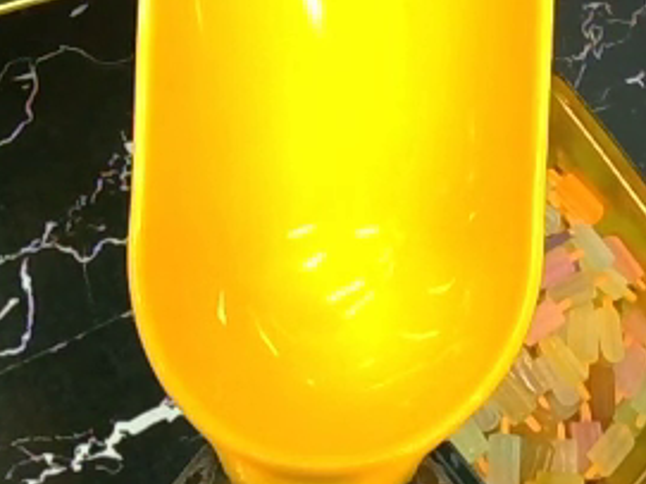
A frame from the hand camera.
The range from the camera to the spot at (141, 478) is 36 centimeters.
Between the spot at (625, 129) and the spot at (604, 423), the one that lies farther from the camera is the spot at (625, 129).
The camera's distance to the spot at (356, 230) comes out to 13 centimeters.
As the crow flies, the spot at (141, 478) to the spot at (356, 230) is 26 centimeters.
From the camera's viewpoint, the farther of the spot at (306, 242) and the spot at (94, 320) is the spot at (94, 320).
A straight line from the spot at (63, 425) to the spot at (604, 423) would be 25 centimeters long.
